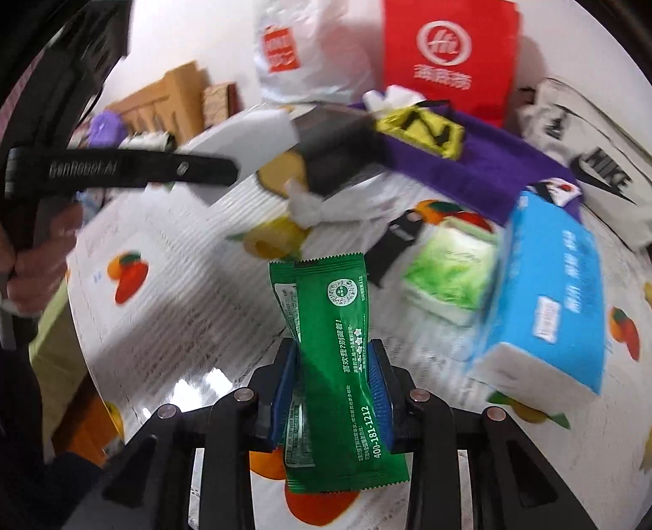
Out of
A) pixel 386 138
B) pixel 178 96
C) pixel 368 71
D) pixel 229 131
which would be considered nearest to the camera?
pixel 229 131

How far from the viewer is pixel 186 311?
0.591 ft

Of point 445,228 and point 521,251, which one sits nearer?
point 521,251

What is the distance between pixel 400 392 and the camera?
77 millimetres

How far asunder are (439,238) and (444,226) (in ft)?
0.047

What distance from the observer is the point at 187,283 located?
0.197 metres

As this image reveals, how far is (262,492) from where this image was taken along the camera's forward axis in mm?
101

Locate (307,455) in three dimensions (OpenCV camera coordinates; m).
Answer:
(-0.009, 0.085, 0.093)

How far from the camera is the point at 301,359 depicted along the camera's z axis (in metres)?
0.117

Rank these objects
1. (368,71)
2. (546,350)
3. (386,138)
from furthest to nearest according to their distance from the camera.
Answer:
1. (368,71)
2. (386,138)
3. (546,350)

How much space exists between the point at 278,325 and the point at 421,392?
115 mm

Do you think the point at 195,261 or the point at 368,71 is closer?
the point at 195,261

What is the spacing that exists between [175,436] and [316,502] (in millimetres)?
101

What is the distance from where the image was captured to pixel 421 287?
0.159 m

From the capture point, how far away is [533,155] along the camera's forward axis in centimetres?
27.5

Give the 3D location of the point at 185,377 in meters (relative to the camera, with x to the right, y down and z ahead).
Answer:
(-0.098, 0.076, 0.147)

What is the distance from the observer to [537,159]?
0.892ft

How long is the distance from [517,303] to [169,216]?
0.331m

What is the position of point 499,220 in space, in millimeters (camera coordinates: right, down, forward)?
(172, -47, 213)

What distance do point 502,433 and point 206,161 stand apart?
0.175 meters

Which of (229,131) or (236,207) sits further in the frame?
(236,207)

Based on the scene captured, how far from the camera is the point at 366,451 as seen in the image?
9.2 cm

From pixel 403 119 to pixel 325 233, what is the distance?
0.657ft
